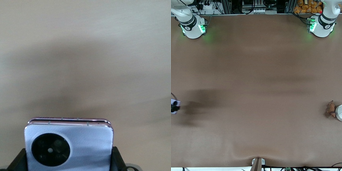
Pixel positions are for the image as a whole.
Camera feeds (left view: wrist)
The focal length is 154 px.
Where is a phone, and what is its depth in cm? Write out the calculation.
Location: (69, 154)
Edge pixels: (26, 153), (110, 153)
Size in pixels = 110 - 26 = 84 px
True size: about 7.5 cm
Distance = focal length * true size / size in pixels = 154 * 7.5 / 84 = 13.8 cm
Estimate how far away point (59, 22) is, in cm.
21.8
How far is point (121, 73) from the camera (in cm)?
23.3
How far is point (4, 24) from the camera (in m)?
0.226
